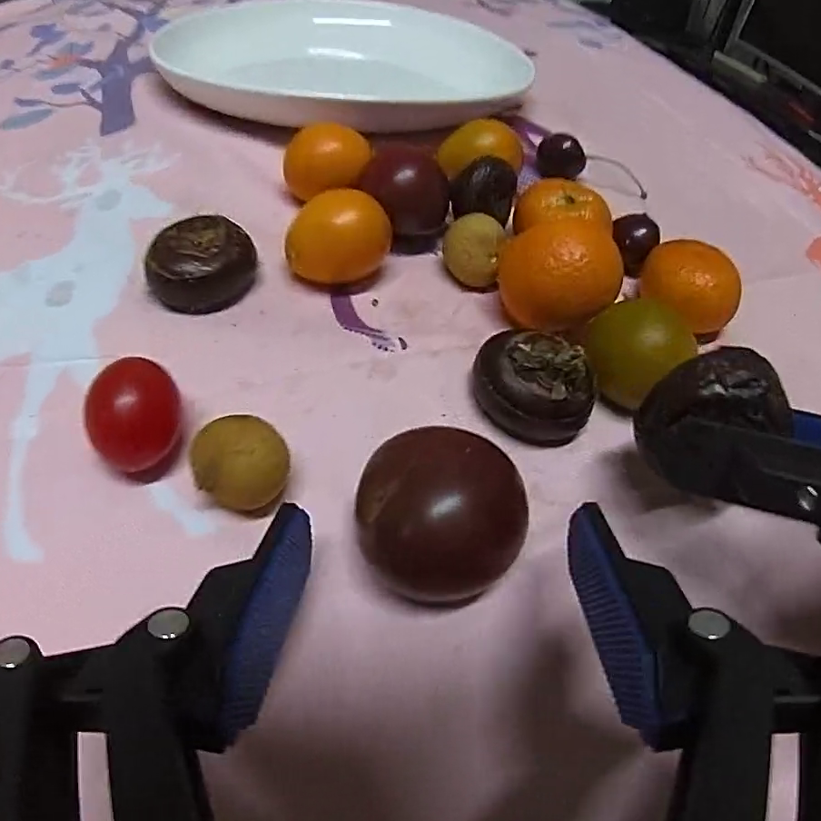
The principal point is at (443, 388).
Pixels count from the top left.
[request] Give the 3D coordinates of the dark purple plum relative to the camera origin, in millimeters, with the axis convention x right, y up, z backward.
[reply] [1, -29, -115]
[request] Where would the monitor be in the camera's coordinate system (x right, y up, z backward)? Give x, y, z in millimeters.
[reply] [1003, 951, -1032]
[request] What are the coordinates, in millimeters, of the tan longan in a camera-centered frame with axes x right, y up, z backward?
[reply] [-48, -20, -128]
